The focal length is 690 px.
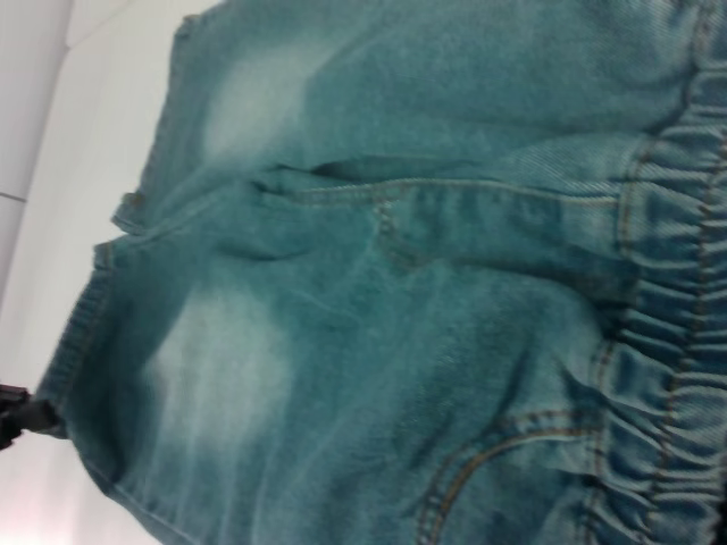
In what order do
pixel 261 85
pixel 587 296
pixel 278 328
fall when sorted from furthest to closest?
pixel 261 85 > pixel 278 328 > pixel 587 296

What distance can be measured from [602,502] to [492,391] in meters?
0.06

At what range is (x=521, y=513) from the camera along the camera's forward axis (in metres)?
0.24

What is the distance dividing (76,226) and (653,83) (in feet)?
2.04

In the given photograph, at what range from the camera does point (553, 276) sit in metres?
0.25

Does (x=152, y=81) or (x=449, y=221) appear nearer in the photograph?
(x=449, y=221)

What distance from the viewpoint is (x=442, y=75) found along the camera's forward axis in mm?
309

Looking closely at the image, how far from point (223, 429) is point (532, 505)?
0.703 feet

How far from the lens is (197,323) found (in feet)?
1.49

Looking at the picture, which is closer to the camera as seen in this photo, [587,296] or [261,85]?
[587,296]

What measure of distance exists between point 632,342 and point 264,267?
227mm

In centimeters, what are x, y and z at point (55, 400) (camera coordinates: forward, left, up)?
(50.7, 23.0, -9.2)

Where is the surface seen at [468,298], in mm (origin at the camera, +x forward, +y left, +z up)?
(278, -40, -10)

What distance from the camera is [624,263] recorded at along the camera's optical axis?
0.766 feet

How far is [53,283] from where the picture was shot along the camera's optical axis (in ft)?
2.38

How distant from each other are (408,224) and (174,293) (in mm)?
235

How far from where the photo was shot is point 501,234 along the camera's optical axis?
0.27 meters

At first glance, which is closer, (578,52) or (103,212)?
(578,52)

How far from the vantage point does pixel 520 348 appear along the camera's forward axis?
9.97 inches

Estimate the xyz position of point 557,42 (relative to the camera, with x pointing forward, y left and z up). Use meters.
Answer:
(0.266, -0.072, 0.089)

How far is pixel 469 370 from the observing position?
0.27m

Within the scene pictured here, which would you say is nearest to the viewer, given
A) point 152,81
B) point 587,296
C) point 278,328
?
point 587,296

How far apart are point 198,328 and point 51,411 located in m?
0.13
